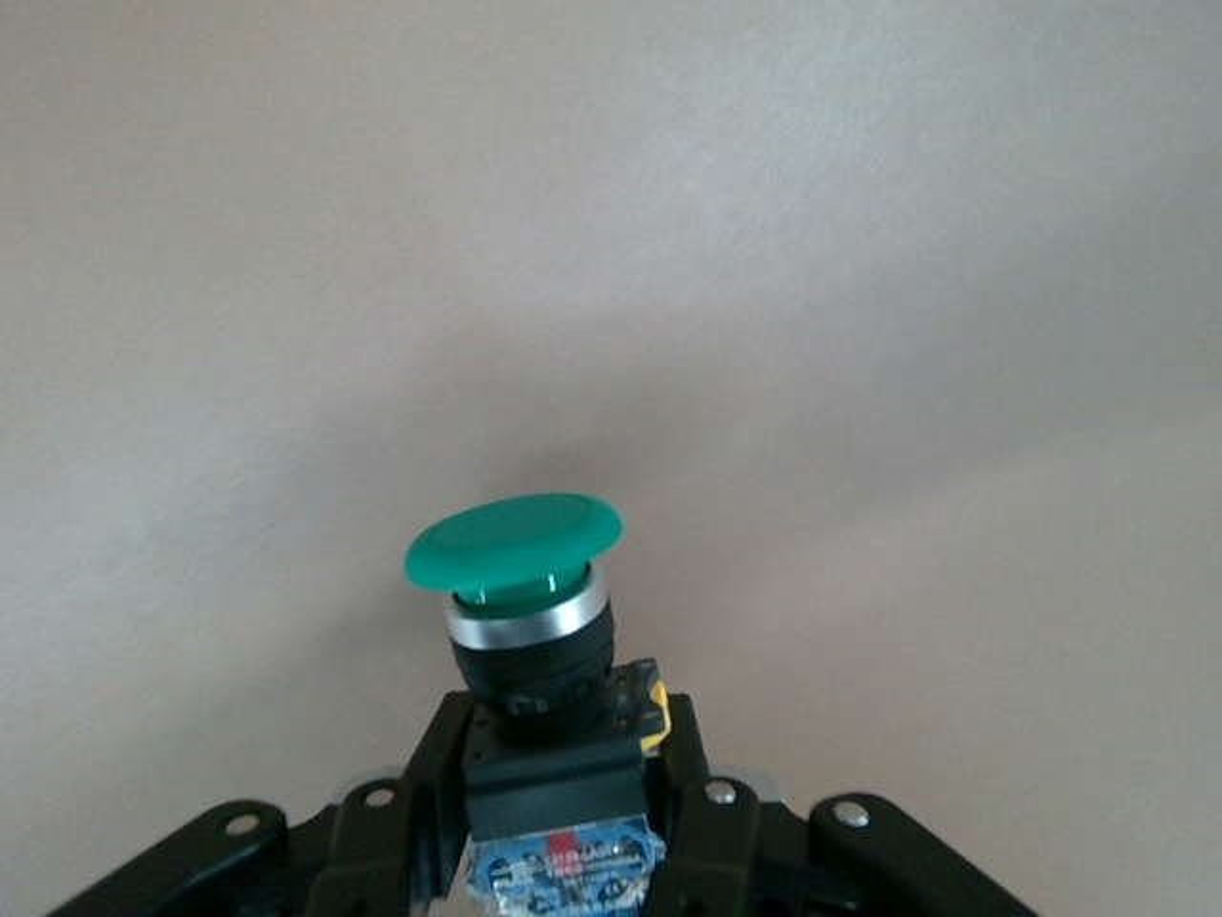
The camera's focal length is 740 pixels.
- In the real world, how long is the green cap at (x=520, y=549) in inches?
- 1.6 inches
